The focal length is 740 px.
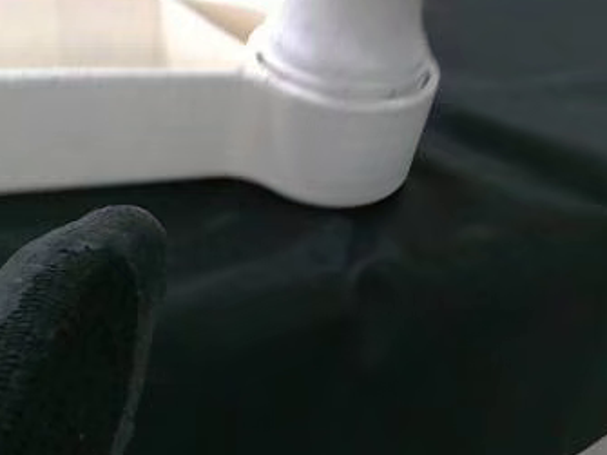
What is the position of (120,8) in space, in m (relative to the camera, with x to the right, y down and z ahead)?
(-0.052, -0.062, 0.207)

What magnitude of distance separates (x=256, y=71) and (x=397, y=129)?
0.139 feet

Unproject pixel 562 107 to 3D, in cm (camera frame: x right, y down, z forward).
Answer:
(10.6, -4.9, 29.2)

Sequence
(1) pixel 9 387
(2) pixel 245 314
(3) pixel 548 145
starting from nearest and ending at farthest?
1. (1) pixel 9 387
2. (2) pixel 245 314
3. (3) pixel 548 145

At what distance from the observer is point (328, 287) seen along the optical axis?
0.196 m

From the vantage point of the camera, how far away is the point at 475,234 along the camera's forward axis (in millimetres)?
223

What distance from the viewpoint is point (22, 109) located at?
0.181 m

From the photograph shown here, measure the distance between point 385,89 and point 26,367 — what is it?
0.466 ft

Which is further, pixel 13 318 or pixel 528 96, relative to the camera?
pixel 528 96

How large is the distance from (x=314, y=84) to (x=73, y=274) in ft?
0.399

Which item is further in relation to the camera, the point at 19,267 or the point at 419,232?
the point at 419,232

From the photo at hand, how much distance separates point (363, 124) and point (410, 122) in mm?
16

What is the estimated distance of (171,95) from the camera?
192 millimetres

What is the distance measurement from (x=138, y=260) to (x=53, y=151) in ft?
0.368

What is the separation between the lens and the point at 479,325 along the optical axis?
0.706 feet

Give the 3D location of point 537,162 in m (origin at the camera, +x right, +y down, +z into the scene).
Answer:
(0.084, -0.023, 0.260)

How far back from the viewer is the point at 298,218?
21.6cm

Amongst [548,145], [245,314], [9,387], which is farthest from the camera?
[548,145]

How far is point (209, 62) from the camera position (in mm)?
207

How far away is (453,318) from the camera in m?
0.211

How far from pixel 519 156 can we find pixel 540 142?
0.015 meters

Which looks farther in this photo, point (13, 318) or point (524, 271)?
point (524, 271)

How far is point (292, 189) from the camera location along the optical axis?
0.213 meters
